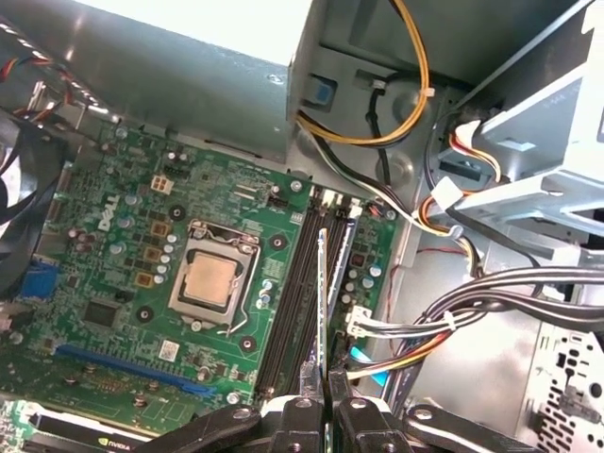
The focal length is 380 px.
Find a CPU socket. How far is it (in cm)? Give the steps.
Position in the image: (217, 269)
Opposite edges: (203, 326), (230, 228)
Apparent size = sqrt((230 - 203)^2 + (326 - 228)^2) = 102 px
Physical size ≈ 7.2 cm
Distance from the camera = focal length * physical size / apparent size = 380 * 7.2 / 102 = 26.8 cm
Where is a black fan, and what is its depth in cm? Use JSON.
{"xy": [32, 153], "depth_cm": 19.7}
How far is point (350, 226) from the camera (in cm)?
25.5
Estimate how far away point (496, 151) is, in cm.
24.2
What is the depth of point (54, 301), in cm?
26.0
